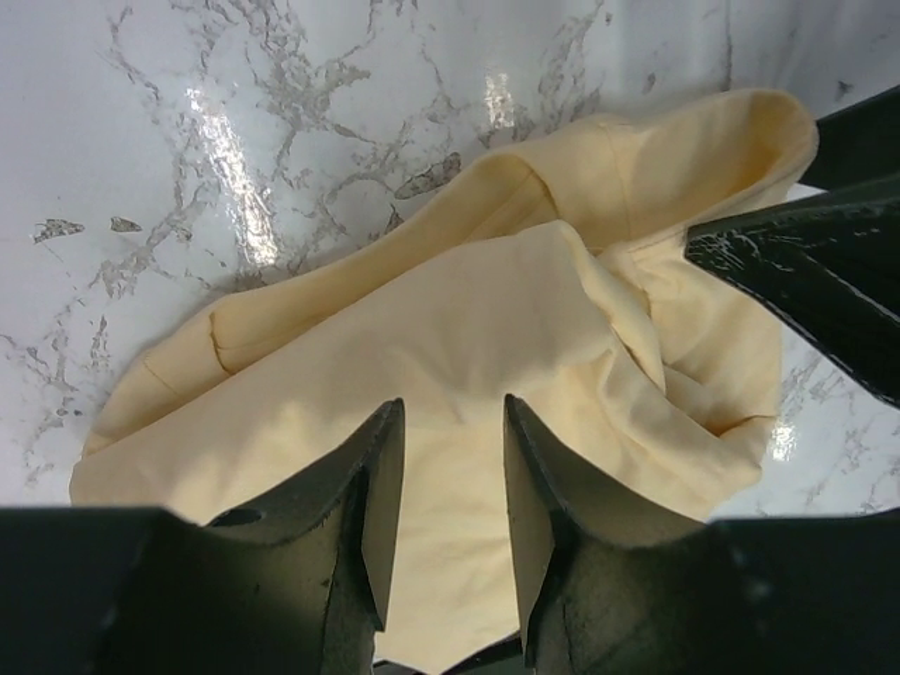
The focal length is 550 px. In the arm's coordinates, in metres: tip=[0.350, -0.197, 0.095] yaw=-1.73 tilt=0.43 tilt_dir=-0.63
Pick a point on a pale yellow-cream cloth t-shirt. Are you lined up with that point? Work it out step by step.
Pale yellow-cream cloth t-shirt: at (542, 284)
Where the gripper would land: (443, 383)
Gap right in the picture ≈ 0.029 m
Gap up in the picture ≈ 0.027 m
Picture right, in the arm's axes = (cos(yaw), sin(yaw)) = (cos(-1.73), sin(-1.73)) = (-0.159, -0.987)
Picture up, in the arm's axes = (-sin(yaw), cos(yaw)) = (0.987, -0.159)
Move = gap right * picture right + gap up * picture up = 0.029 * (-0.159, -0.987) + 0.027 * (0.987, -0.159) = (0.022, -0.033) m
Target = tip + move = (0.350, -0.197) + (0.022, -0.033) = (0.372, -0.230) m
Distance to move = sqrt(0.022^2 + (-0.033)^2) = 0.040 m
Lined up (within 0.02 m)? 0.040 >= 0.02, so no
